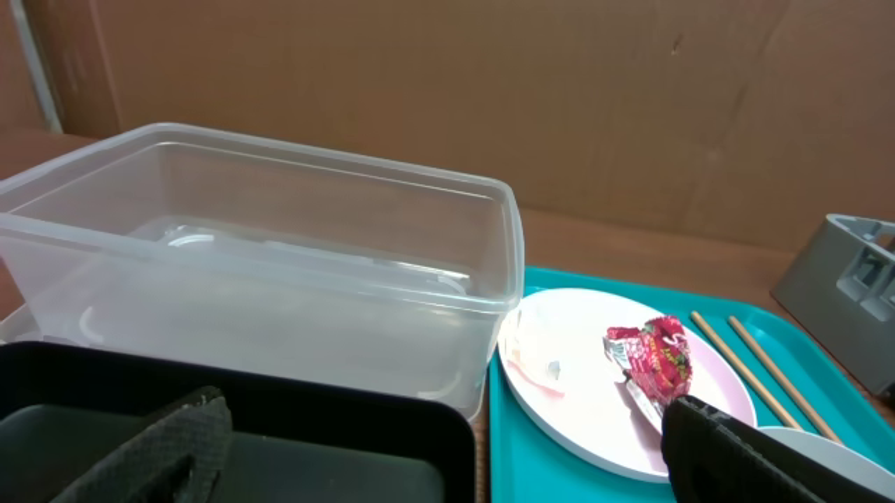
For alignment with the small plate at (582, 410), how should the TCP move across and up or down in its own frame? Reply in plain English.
The alignment correction needed for the small plate at (582, 410) in the tool frame is 3.6 inches to the right and 6.4 inches down.

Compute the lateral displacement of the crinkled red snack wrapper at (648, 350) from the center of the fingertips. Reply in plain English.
The left-right offset of the crinkled red snack wrapper at (648, 350) with respect to the end effector is 5.9 inches to the right.

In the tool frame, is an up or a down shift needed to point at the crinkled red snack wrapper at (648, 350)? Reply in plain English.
In the gripper's frame, pointing straight at the crinkled red snack wrapper at (648, 350) requires the gripper to move down.

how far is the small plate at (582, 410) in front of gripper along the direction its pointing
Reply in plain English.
Along the tool axis, the small plate at (582, 410) sits beyond the tool tip by 6.4 inches.

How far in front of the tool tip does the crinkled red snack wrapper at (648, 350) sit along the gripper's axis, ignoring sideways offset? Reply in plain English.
In the pointing direction, the distance still to close between the jaws and the crinkled red snack wrapper at (648, 350) is 8.0 inches.

